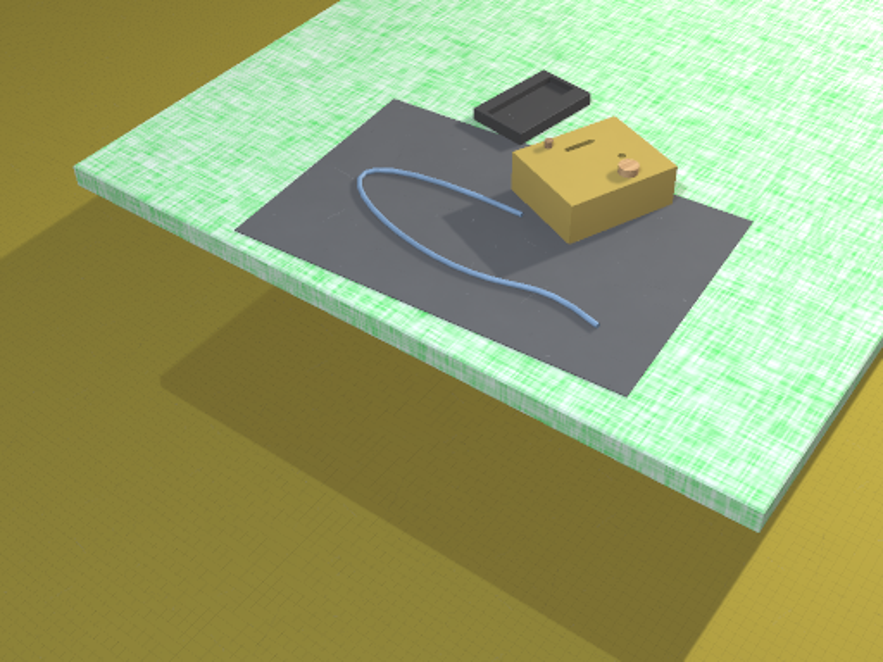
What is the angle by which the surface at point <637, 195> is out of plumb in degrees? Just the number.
0
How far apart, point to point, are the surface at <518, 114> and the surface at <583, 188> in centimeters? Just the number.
20.5
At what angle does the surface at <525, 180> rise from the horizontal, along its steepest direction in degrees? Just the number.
90
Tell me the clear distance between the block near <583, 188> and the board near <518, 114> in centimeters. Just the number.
6.2
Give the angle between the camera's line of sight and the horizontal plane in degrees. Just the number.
43
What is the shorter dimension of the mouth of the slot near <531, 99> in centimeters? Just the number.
3.6
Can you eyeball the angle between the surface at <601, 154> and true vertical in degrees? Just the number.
90
